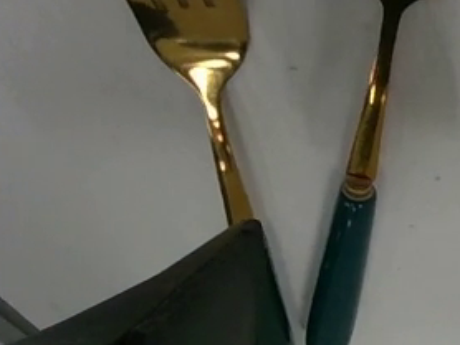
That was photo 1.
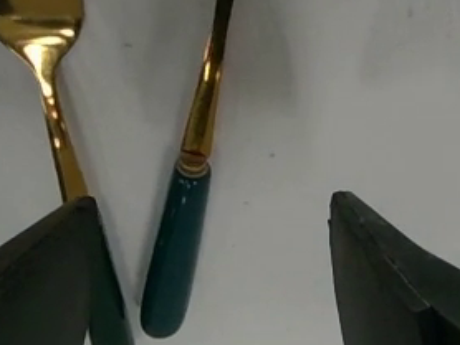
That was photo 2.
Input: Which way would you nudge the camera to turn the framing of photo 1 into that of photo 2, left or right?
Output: right
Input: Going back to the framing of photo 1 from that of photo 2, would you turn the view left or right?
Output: left
